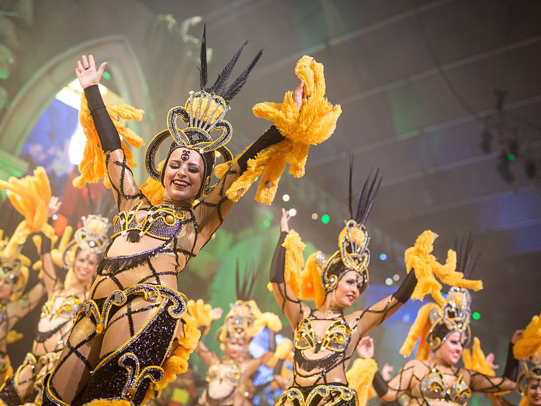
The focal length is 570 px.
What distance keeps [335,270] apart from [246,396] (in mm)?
2323

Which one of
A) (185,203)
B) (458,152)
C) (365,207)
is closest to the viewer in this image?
(185,203)

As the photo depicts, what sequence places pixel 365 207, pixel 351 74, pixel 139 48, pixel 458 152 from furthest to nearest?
pixel 458 152 → pixel 351 74 → pixel 139 48 → pixel 365 207

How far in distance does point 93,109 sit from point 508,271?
9.86m

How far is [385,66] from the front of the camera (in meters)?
7.04

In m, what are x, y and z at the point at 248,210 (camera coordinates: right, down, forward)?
(-0.28, 0.10, 7.30)

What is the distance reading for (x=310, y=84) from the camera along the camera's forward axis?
8.72 ft

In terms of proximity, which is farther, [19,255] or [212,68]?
[212,68]

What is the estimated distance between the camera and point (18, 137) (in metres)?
4.79

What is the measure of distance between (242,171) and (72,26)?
3396 millimetres

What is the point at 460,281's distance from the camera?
406 cm

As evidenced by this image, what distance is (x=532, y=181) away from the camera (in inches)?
345

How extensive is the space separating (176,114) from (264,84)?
3903mm

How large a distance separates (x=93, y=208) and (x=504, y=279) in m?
8.45

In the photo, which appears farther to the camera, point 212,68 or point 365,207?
point 212,68

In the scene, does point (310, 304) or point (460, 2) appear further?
point (310, 304)

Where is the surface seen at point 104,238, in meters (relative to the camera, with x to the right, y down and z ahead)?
(-1.27, 0.27, 4.38)

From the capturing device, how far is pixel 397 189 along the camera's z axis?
29.9 feet

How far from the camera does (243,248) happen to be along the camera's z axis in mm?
7145

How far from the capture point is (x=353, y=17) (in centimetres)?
646

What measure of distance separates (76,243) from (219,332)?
78.7 inches

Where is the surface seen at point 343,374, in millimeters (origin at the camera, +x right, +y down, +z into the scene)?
(433, 1020, 3383)

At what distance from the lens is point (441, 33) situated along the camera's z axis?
6.60m
